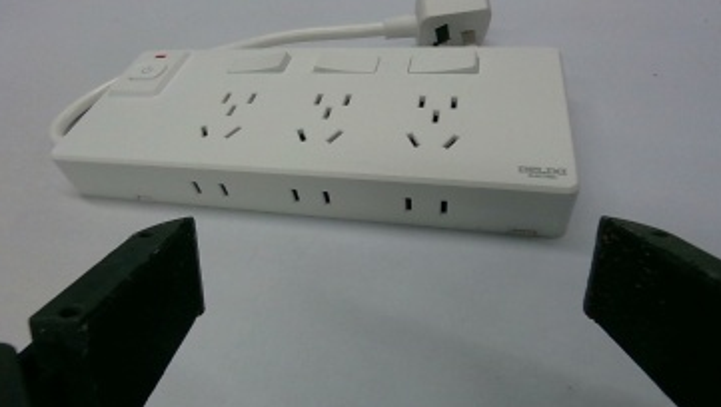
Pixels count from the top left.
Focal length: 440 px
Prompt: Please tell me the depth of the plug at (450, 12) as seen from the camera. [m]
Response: 0.209 m

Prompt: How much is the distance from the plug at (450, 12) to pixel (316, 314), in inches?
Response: 6.1 in

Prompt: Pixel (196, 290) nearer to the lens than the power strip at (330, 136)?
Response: yes

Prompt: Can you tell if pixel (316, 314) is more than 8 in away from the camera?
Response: no

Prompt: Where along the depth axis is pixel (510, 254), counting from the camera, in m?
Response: 0.153 m

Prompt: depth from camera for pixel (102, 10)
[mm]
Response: 340 mm

